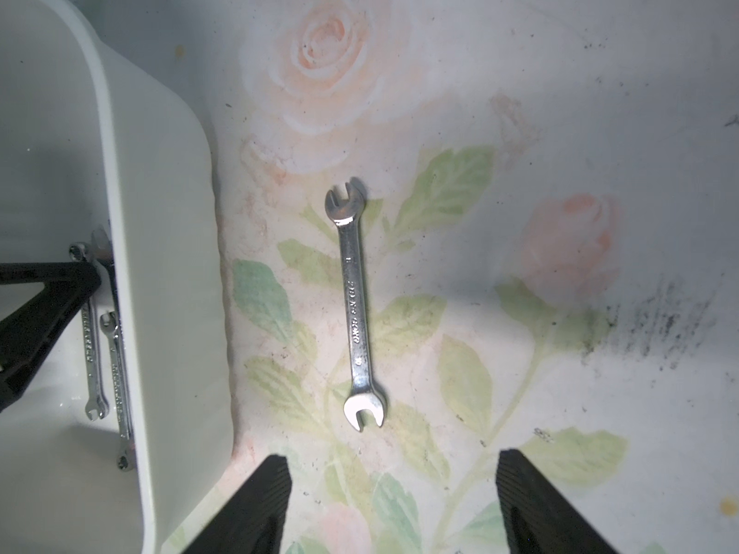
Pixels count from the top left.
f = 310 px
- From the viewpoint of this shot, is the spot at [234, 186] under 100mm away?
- no
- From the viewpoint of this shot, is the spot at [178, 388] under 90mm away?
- no
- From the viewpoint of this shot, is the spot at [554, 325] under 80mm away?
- no
